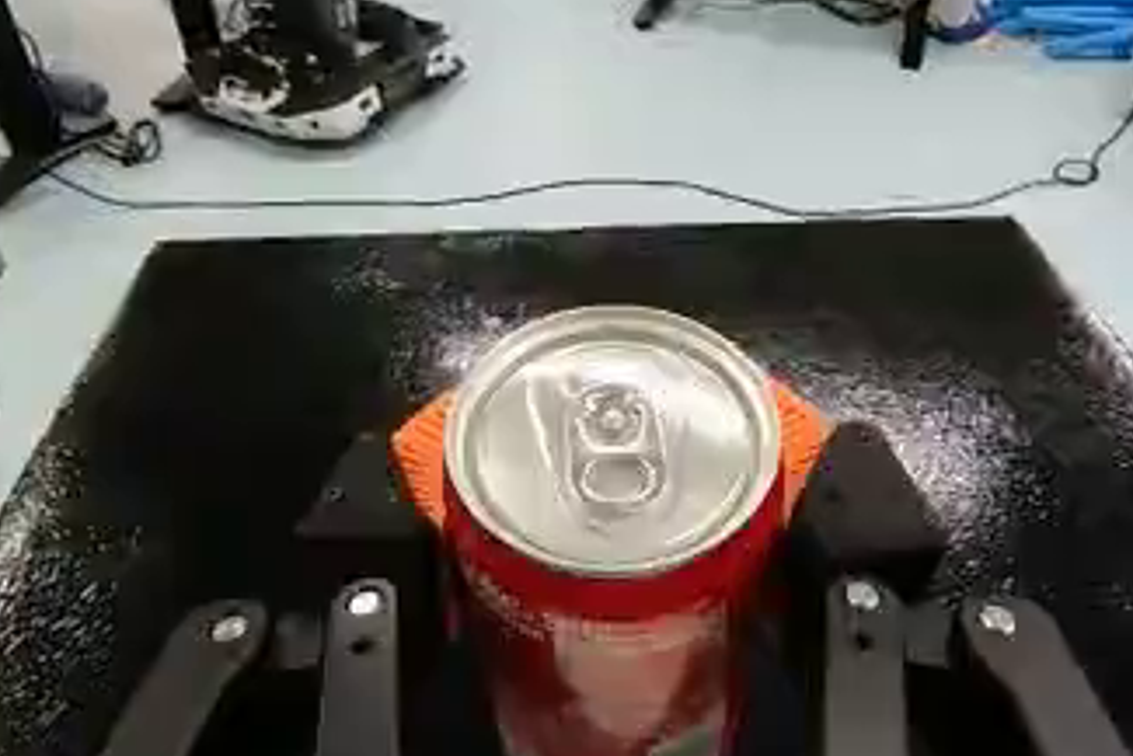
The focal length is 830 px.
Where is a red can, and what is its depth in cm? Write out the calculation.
Pixel: (608, 440)
Edge pixels: (463, 574), (762, 561)
Size in the image = √((762 − 463)² + (574 − 561)²) = 299 px
True size ≈ 4.7 cm
Depth = focal length × true size ÷ size in the image = 830 × 4.7 ÷ 299 = 13.0 cm
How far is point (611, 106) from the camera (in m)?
2.36
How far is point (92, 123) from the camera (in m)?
2.07
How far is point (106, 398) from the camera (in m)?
0.33
